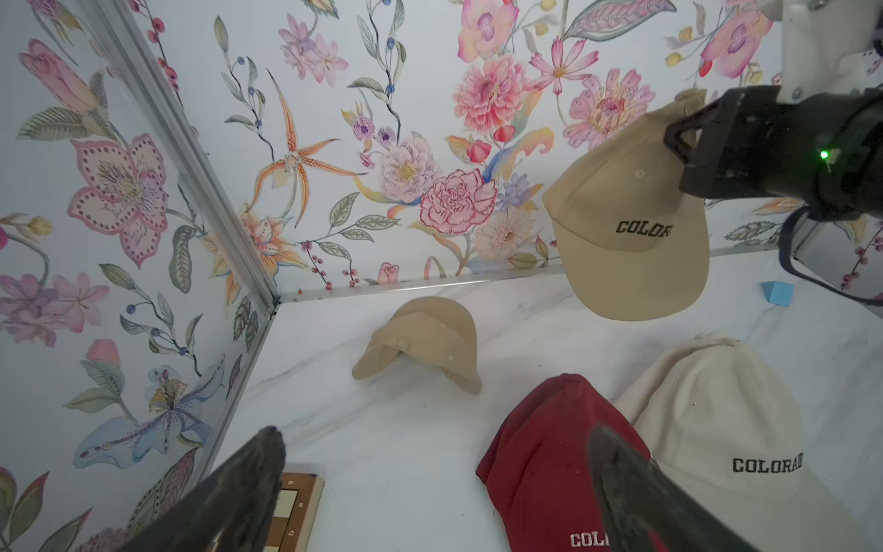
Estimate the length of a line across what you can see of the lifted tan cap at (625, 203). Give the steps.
Real size ≈ 18.5 cm
Edges: (623, 129), (629, 320)
Size in the image = sqrt((629 - 623)^2 + (320 - 129)^2) = 191 px
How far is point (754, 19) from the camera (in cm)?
47.5
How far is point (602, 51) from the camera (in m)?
0.486
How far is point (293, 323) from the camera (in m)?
0.625
